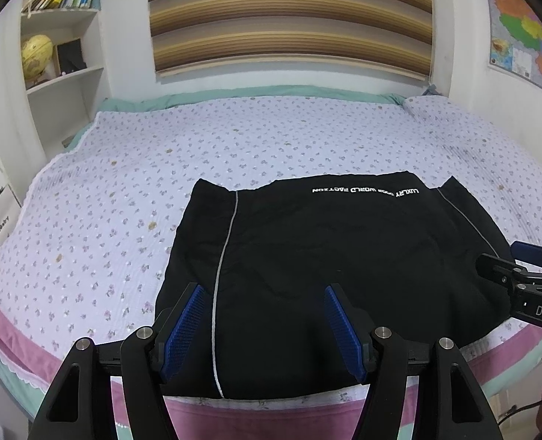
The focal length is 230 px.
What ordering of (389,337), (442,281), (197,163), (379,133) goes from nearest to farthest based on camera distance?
(389,337), (442,281), (197,163), (379,133)

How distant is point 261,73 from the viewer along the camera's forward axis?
2.956 feet

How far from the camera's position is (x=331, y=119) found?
779mm

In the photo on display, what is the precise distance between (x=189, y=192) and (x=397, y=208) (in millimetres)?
381

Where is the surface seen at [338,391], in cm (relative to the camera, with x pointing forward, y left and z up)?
(17.4, -6.9, -17.1)

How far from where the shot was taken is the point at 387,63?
0.807 m

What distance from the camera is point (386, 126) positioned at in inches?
29.66

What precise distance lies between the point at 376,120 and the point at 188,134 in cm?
71.0

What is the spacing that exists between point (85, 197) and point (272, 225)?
1.737 ft

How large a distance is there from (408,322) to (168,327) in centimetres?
18.3

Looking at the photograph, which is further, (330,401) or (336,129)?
(336,129)

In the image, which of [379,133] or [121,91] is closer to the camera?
[379,133]

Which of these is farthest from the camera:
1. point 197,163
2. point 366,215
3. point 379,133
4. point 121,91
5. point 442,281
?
point 121,91

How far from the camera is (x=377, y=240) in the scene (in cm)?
22.4

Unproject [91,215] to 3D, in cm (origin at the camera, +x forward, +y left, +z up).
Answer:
(40.3, 40.9, 1.2)

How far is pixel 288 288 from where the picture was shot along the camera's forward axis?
0.624 feet

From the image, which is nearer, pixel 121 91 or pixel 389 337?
pixel 389 337

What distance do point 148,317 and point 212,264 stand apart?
12.2 cm

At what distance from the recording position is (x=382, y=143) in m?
0.638

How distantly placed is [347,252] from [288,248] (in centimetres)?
5.9

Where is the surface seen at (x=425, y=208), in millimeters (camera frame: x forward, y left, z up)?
(271, -219, 17)

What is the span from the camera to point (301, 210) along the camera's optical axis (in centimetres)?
27.2

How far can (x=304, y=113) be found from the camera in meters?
0.809
